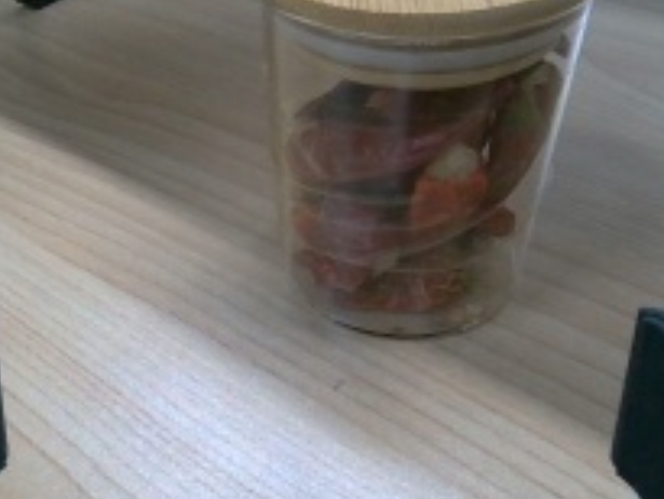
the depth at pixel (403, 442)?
143 mm.
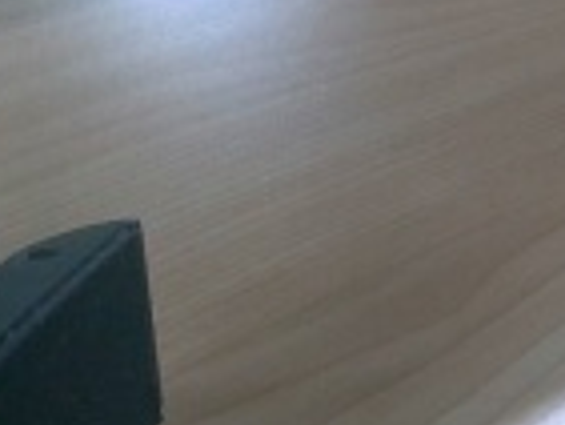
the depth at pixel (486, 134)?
232 mm.
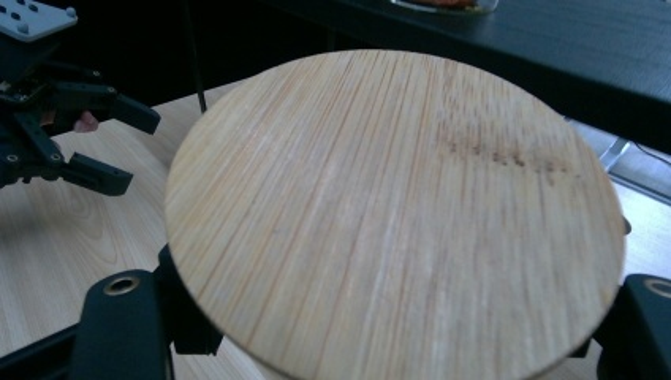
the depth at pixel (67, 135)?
429 mm.
